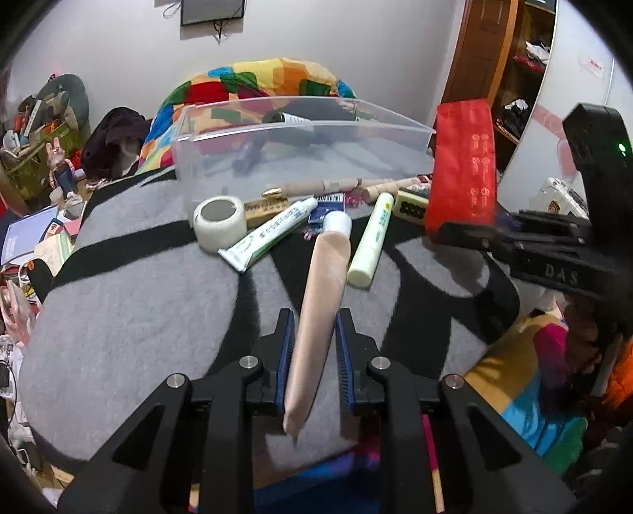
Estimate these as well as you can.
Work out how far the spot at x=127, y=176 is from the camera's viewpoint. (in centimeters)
Approx. 66.5cm

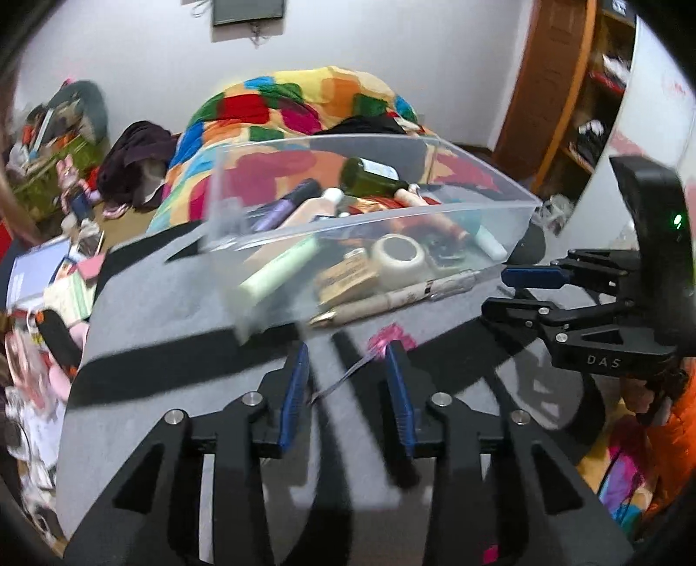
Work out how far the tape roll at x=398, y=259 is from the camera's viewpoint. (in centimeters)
Approx. 16.4cm

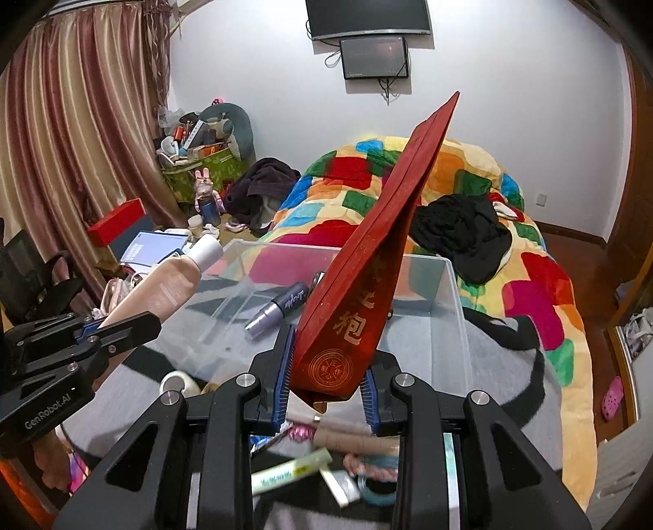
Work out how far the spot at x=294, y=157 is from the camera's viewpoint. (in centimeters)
Approx. 173.9cm

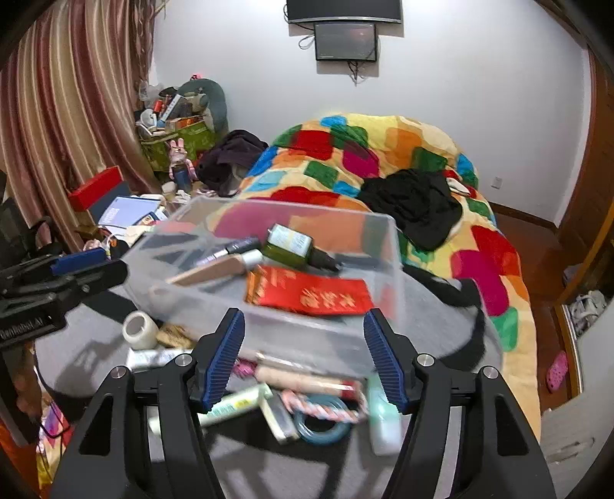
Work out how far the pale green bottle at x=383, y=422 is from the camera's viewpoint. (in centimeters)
Approx. 13.7cm

